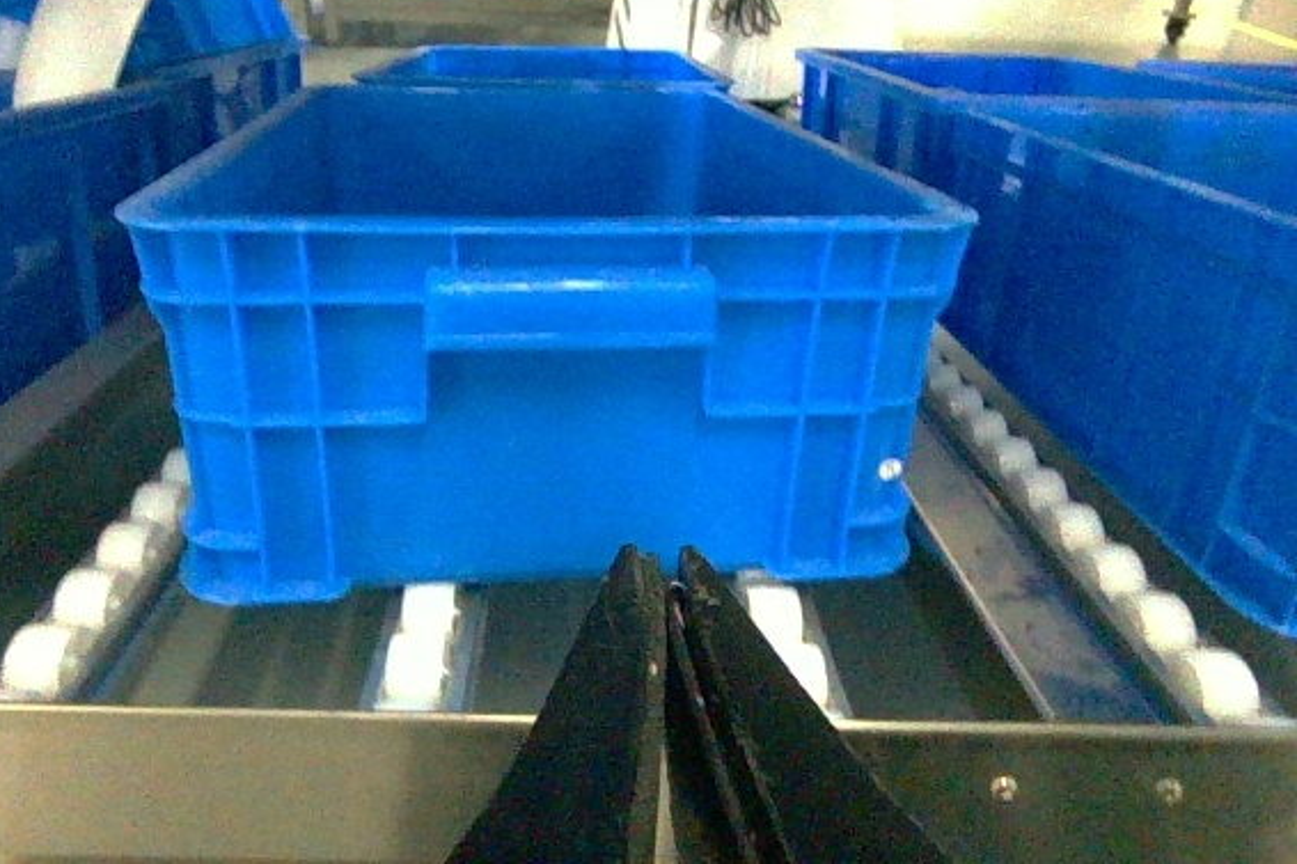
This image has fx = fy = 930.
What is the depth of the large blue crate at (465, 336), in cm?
35.1
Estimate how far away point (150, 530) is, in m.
0.44
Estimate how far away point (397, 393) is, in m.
0.35
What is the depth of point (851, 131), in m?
0.97
